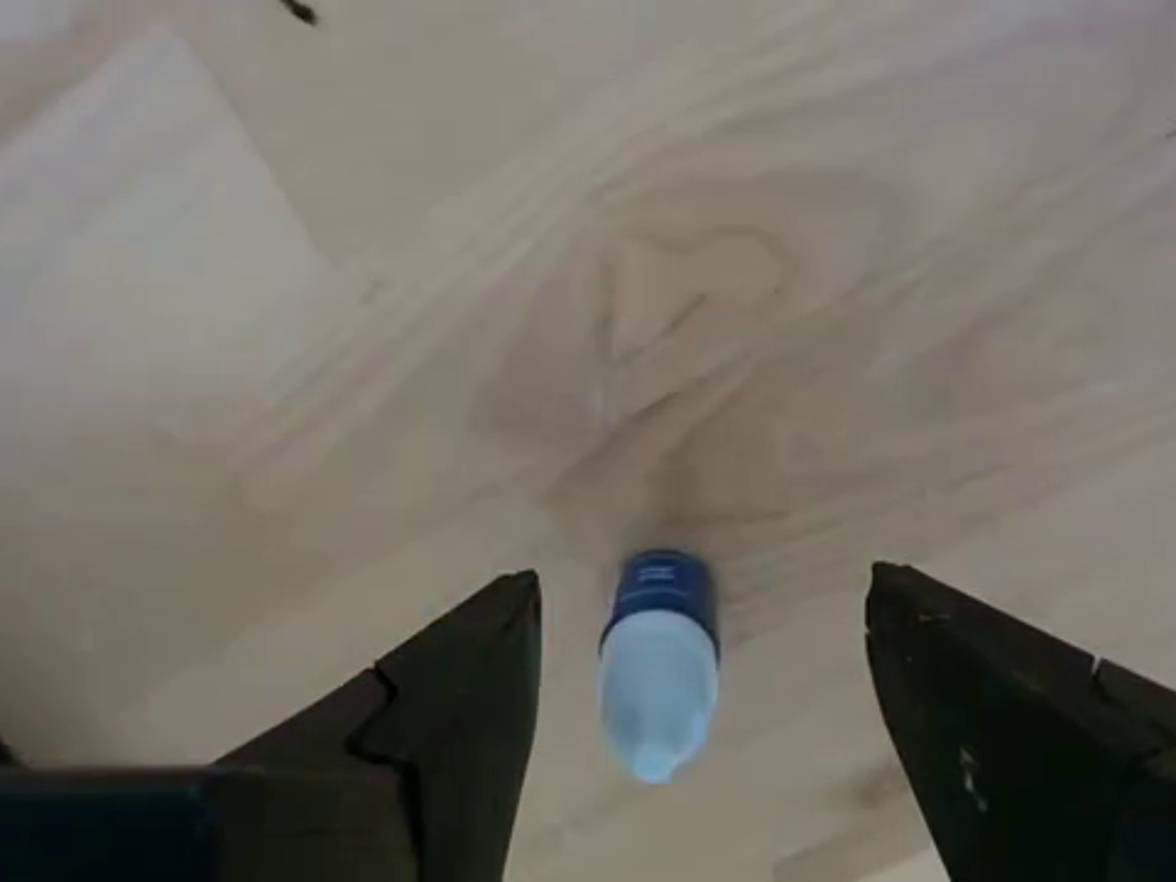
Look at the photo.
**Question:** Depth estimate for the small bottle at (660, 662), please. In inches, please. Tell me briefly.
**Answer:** The distance from the camera to the small bottle at (660, 662) is 4.6 in.

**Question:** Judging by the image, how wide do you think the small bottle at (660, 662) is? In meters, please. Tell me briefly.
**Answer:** The true width of the small bottle at (660, 662) is 0.018 m.

